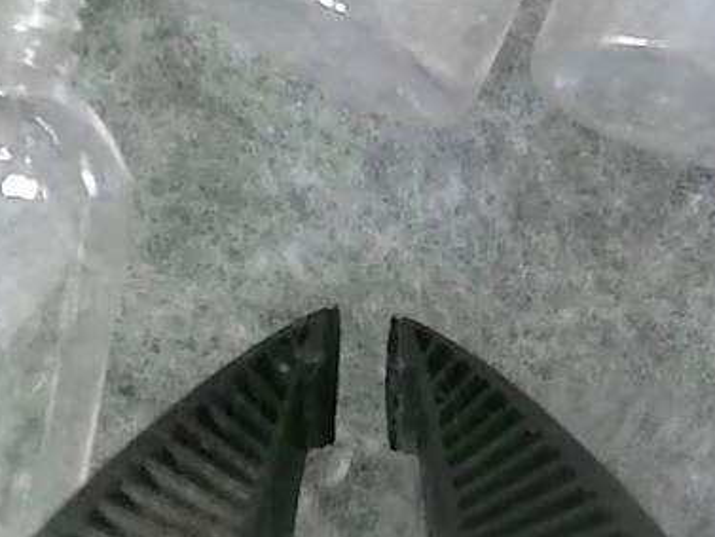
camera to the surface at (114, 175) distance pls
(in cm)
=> It's 13.9 cm away.
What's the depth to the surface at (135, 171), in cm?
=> About 13.9 cm from the camera.
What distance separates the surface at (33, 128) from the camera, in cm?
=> 13.7 cm, roughly.
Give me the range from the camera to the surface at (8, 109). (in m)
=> Around 0.137 m.
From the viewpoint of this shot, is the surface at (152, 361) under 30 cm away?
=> Yep
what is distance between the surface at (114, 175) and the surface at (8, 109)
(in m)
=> 0.019 m or so.
